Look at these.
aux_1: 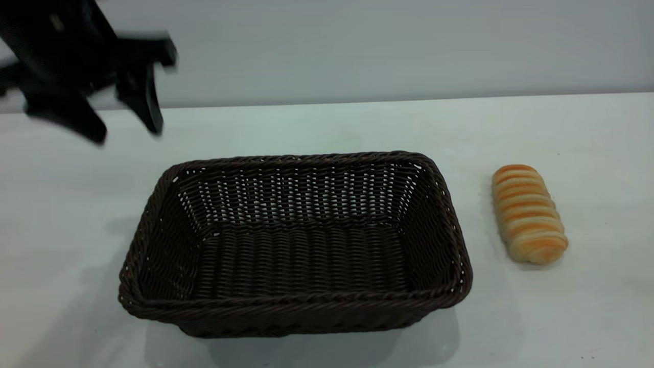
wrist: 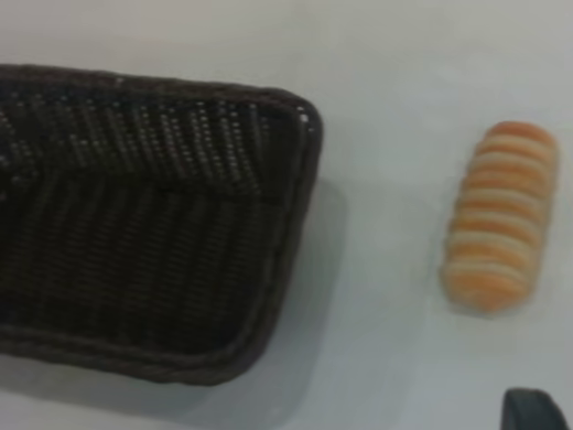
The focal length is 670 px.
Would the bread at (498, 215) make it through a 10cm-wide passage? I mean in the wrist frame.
yes

